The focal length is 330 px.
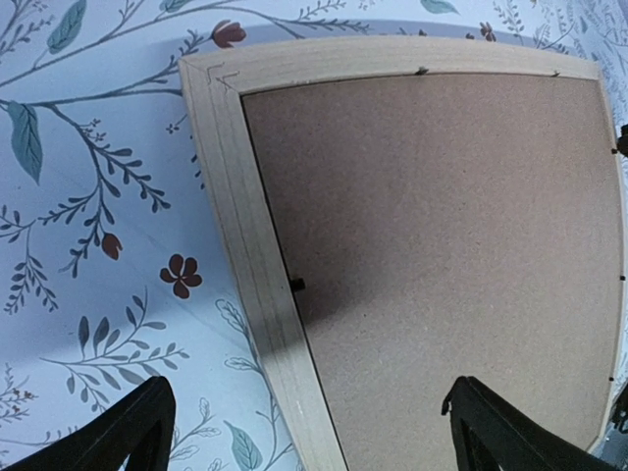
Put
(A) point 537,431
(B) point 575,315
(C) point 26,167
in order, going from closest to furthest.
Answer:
(A) point 537,431, (C) point 26,167, (B) point 575,315

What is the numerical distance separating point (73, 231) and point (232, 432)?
0.371ft

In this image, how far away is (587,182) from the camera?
7.56 inches

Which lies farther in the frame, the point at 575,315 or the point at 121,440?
the point at 575,315

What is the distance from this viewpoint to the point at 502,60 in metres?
0.148

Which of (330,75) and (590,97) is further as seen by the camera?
(590,97)

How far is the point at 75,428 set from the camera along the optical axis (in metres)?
0.110

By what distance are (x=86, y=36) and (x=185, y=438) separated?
0.186 m

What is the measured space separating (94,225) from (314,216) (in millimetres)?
87

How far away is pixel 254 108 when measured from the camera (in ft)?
0.366

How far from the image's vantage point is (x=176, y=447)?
0.126 m

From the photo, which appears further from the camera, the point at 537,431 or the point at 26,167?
the point at 26,167

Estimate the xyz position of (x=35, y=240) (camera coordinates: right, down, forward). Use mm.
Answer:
(-112, 4, 105)

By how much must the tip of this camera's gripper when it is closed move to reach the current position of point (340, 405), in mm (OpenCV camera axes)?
(12, 22, 34)

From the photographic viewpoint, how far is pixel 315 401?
0.389 ft

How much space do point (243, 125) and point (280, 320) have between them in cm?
6.8

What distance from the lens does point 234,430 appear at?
135mm

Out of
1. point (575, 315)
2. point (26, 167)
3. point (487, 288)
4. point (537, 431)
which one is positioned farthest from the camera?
point (575, 315)

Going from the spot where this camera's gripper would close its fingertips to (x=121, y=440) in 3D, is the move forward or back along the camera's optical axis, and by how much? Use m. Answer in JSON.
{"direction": "back", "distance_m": 0.032}

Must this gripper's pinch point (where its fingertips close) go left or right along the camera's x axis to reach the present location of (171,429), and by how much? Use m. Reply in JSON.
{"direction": "left", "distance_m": 0.046}

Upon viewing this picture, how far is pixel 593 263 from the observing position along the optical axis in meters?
0.200

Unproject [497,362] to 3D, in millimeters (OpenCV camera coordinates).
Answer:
(107, 75, 162)

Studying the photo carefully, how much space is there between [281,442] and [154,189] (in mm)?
131

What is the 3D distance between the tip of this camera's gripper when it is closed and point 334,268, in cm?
4.9

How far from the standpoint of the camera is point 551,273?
0.176 metres

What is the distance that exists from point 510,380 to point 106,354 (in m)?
0.220

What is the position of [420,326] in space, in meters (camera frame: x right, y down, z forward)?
(0.049, 0.042, 0.139)
